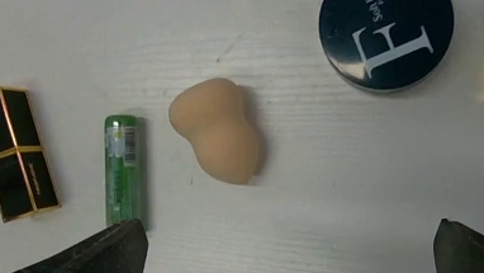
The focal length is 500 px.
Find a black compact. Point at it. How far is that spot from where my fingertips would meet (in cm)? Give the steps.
Where the fingertips would meet: pixel (287, 230), depth: about 14.9 cm
Black compact: pixel (385, 13), depth: about 23.2 cm
Forward = object depth - fingertip depth = 23.2 - 14.9 = 8.3 cm
Right of the fingertips: about 4.6 cm
Down from the fingertips: about -8.9 cm
Straight-line distance = sqrt(forward^2 + right^2 + down^2) = sqrt(8.3^2 + 4.6^2 + (-8.9)^2) = 13.0 cm
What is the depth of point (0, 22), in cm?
29.6
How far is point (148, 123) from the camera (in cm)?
28.2
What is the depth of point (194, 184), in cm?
27.9
